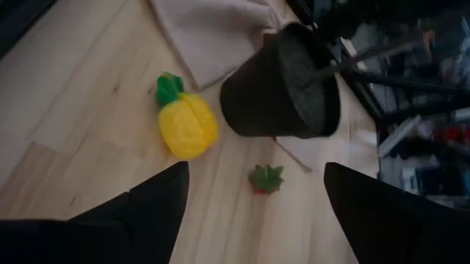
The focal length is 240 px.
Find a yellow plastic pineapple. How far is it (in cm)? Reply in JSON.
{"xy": [188, 125], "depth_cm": 19.4}
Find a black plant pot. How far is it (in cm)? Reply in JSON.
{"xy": [273, 107], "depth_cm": 22.1}
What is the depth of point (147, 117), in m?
0.21
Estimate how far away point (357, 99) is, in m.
0.65
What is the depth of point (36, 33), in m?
0.17
